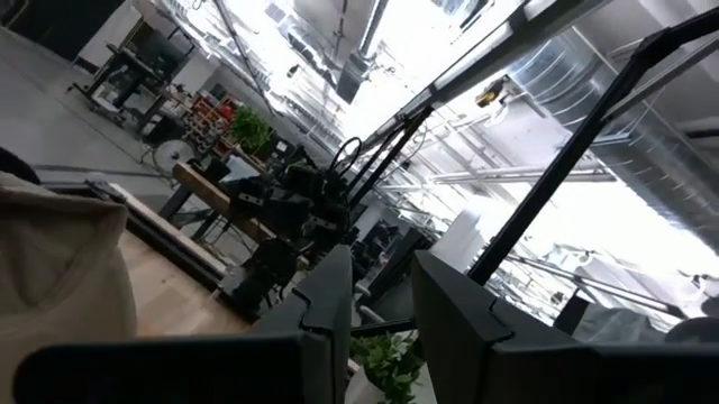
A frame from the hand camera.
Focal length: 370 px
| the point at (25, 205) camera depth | 33.1cm |
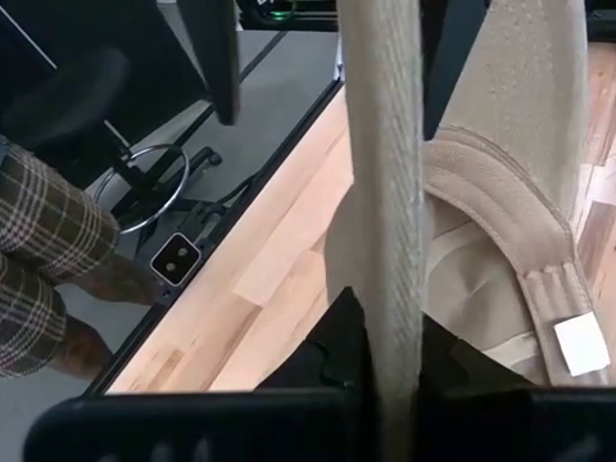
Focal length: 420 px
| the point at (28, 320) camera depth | 92.5cm |
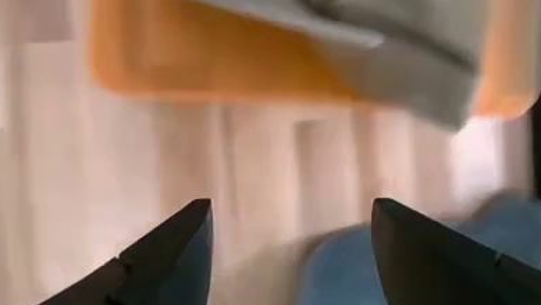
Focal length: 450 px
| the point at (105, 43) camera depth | 27.7cm |
